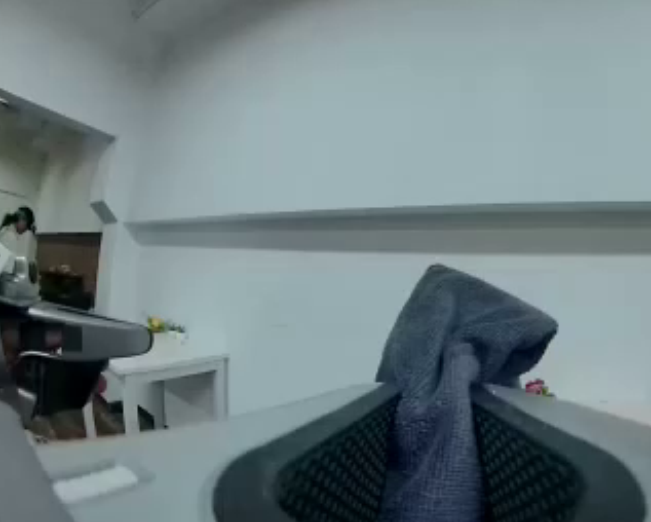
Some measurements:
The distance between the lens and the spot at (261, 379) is 1.6m.
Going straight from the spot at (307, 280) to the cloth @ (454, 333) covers 1.4m.
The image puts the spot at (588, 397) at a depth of 0.7m.
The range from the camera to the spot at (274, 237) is 1.6m.
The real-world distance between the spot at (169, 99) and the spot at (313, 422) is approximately 2.9m.
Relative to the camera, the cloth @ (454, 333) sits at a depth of 0.1m.
